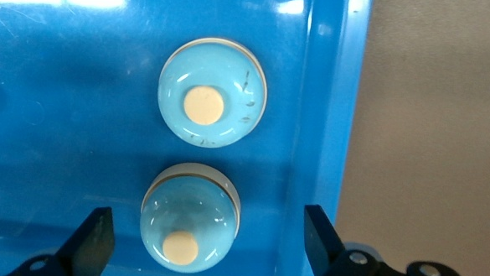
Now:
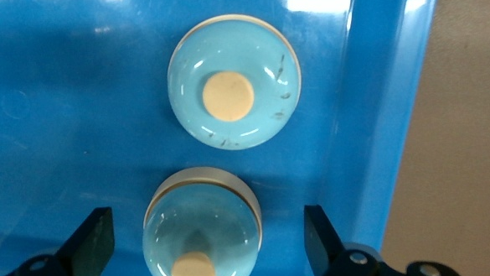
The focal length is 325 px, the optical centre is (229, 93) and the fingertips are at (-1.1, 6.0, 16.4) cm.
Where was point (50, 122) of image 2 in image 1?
[62, 127]
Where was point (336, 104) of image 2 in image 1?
[298, 108]
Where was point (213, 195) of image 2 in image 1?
[196, 185]
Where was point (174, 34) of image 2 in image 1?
[164, 53]
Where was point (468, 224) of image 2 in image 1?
[414, 208]
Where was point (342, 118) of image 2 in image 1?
[302, 120]
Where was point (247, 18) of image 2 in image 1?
[222, 40]
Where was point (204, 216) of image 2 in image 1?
[189, 203]
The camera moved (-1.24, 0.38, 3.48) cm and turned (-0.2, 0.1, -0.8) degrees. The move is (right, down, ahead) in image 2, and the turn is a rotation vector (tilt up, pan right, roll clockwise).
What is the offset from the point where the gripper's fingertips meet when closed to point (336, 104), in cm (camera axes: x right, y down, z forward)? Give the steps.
Same point in image 1: (298, 108)
Lens distortion: small
Without the rotation = (298, 108) rotated by (0.2, -0.1, 0.8) degrees = (297, 108)
Parallax in x = 297 - 336 = -39 px
Pixels from centre = 297 - 229 = 68 px
Depth = (focal length * move right - pixels from centre * move ahead) / parallax = (325 * (-1.24) - 68 * 3.48) / (-39) = (-403 - 236.64) / (-39) = -639.64 / (-39) = 16.4 cm
Right of the camera = (x - centre x) * depth / focal length = (336 - 229) * 16.4 / 325 = 5.4 cm
Down from the camera = (y - centre y) * depth / focal length = (104 - 93) * 16.4 / 325 = 0.6 cm
Offset = (right, down, depth) - fingertips = (5.4, 0.6, 16.4) - (-1.1, 6.0, 16.4) = (6.5, -5.4, 0.0) cm
Would the fingertips close on that exact spot? no
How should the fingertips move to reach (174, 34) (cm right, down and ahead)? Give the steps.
Same point in image 1: (164, 53)
Lens distortion: small
Without the rotation = (164, 53) rotated by (0.2, -0.1, 0.8) degrees = (164, 51)
Parallax in y = 51 - 34 = 17 px
Pixels from centre = 51 - 93 = -42 px
Depth = (focal length * move down - pixels from centre * move ahead) / parallax = (325 * 0.38 - (-42) * 3.48) / 17 = (123.5 - (-146.16)) / 17 = 269.66 / 17 = 15.9 cm
Right of the camera = (x - centre x) * depth / focal length = (174 - 229) * 15.9 / 325 = -2.7 cm
Down from the camera = (y - centre y) * depth / focal length = (34 - 93) * 15.9 / 325 = -2.9 cm
Offset = (right, down, depth) - fingertips = (-2.7, -2.9, 15.9) - (-1.1, 6.0, 16.4) = (-1.6, -8.9, -0.5) cm
Would the fingertips close on that exact spot? no
